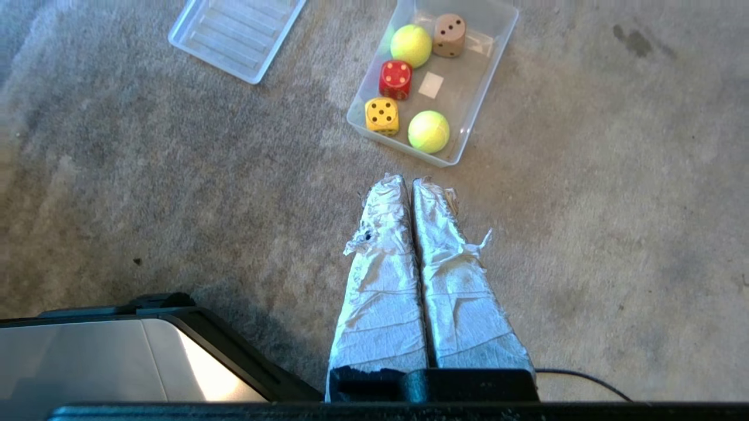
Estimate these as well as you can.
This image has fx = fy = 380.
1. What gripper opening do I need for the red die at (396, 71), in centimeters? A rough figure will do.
Approx. 5 cm
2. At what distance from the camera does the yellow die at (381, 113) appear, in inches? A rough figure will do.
Approx. 24 in
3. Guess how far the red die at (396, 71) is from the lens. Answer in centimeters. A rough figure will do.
Approx. 60 cm
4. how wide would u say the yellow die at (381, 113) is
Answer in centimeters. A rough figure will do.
Approx. 5 cm
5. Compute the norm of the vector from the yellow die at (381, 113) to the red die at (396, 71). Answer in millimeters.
Approx. 73 mm
